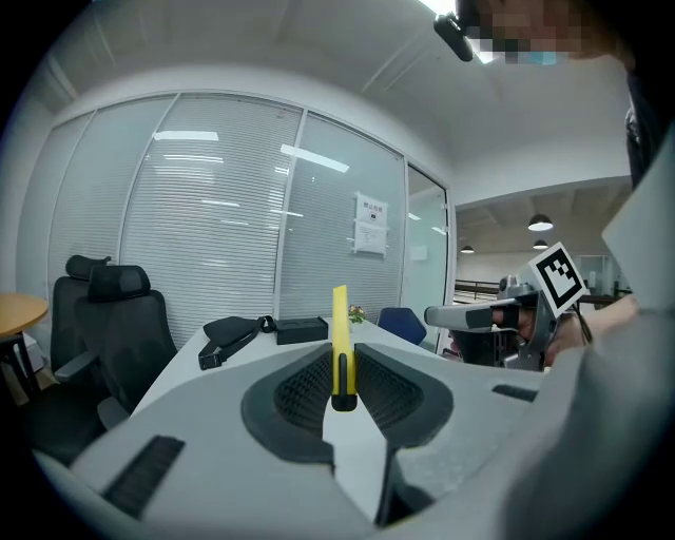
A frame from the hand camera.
### Along the viewing direction, how far away is the spot at x=466, y=349?
Close to 14.6 centimeters.

### Is the spot at x=379, y=128 or is the spot at x=277, y=295 the farther one from the camera?
The spot at x=379, y=128 is further.

### What is the distance between the camera and the spot at x=360, y=177?
It's about 117.3 centimeters away.

### Please tell me the depth of the spot at x=258, y=156 as seen from the camera.
The depth is 83.3 centimeters.

